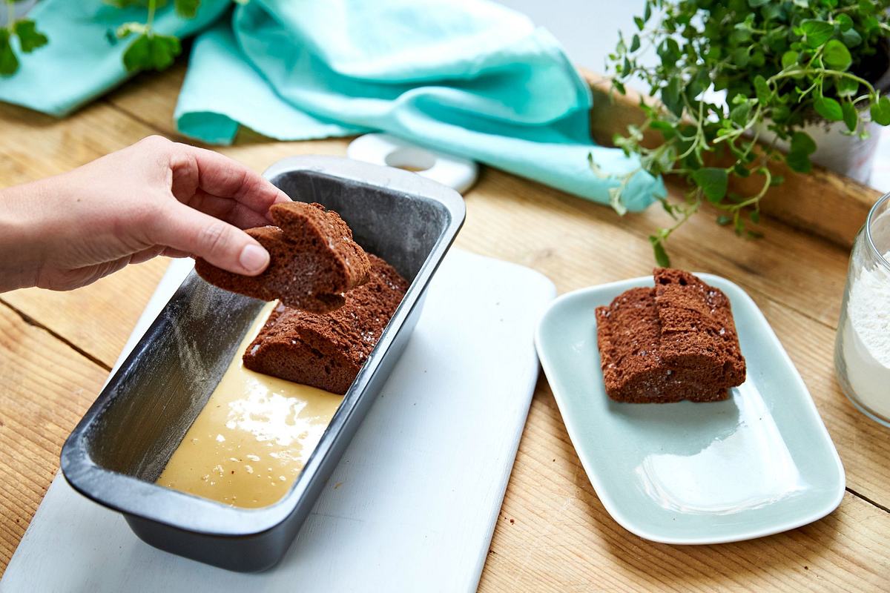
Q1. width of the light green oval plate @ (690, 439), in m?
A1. approx. 0.133 m

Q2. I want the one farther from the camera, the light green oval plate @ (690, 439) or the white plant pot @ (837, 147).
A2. the white plant pot

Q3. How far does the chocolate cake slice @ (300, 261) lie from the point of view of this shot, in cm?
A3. approx. 58.8 cm

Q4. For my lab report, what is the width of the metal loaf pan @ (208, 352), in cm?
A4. approx. 11.2 cm

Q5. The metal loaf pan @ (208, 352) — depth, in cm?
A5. approx. 65.6 cm

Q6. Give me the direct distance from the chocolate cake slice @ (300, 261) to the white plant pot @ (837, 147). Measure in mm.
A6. approx. 357 mm

